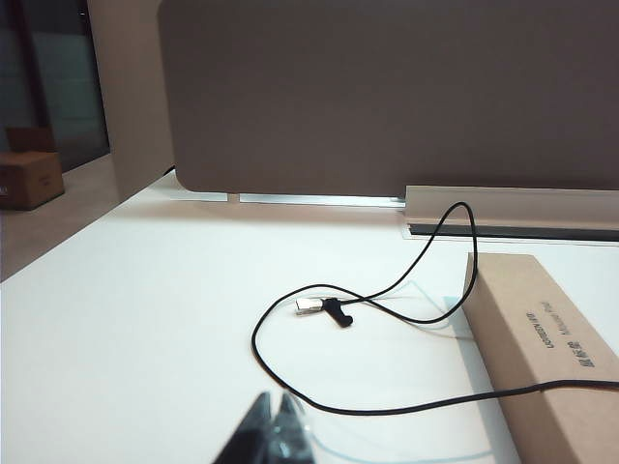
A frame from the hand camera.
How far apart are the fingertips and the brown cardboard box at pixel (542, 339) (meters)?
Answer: 0.289
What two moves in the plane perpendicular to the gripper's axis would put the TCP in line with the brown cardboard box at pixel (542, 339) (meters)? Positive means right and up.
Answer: 0.171, -0.145
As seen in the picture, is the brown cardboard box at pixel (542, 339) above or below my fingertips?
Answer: above
